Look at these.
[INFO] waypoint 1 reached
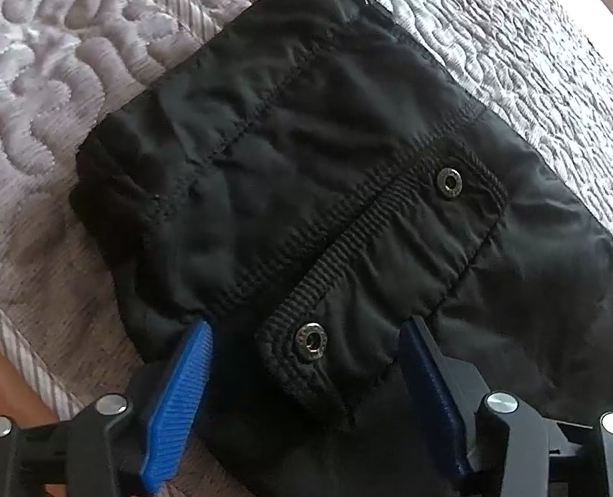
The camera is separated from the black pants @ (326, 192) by 14 centimeters.
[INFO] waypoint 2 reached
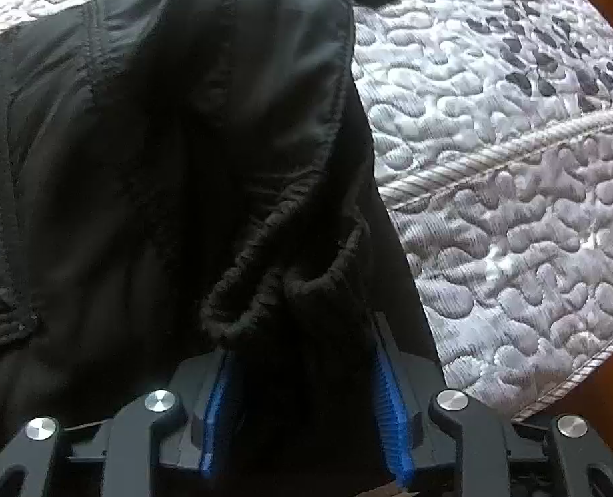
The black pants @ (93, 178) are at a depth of 12 centimeters.
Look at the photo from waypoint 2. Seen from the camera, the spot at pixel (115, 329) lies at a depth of 11 centimeters.
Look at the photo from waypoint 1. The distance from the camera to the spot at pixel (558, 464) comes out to 6 centimeters.
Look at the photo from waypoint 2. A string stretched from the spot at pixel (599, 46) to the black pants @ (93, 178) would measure 45 centimeters.
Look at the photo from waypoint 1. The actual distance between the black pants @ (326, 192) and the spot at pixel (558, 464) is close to 11 centimeters.
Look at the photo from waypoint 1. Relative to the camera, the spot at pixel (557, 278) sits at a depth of 16 centimeters.
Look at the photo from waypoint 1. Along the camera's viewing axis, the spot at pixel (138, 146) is 11 centimeters out.
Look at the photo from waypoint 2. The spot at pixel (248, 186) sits 11 centimeters from the camera.
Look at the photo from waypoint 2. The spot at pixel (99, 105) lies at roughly 12 centimeters from the camera.
